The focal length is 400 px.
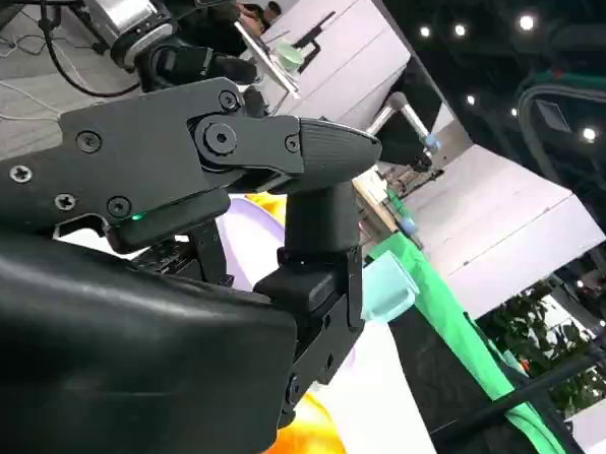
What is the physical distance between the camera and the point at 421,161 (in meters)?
2.667

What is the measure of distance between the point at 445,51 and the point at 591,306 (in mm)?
3524

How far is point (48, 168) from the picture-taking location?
6.2 centimetres

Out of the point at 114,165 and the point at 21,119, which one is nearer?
the point at 114,165

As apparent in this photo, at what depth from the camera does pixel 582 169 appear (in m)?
4.062

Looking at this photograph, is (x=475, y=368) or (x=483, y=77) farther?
(x=483, y=77)

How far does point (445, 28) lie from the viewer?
4233 mm

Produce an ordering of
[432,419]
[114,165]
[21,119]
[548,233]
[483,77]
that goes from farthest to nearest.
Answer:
[483,77]
[548,233]
[21,119]
[432,419]
[114,165]

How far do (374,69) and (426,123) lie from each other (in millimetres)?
614

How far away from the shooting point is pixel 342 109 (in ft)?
10.522

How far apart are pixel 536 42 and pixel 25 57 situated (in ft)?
11.998

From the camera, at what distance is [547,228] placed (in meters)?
2.427

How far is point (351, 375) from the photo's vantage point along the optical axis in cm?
42.7

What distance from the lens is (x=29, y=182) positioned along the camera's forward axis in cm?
6.0

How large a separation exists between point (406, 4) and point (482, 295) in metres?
3.304

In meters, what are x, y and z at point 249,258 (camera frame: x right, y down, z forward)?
(-0.053, 0.031, 0.393)

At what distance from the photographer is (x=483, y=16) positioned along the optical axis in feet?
12.028

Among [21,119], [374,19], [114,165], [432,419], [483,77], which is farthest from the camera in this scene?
[483,77]

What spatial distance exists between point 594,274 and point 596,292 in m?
0.248

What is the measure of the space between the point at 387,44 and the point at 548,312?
113.96 inches

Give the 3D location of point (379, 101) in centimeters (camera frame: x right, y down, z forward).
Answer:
(61.0, -100.5, 318.6)

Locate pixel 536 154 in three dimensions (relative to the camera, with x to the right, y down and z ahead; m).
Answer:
(2.572, -0.798, 4.387)

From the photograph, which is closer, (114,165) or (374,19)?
(114,165)
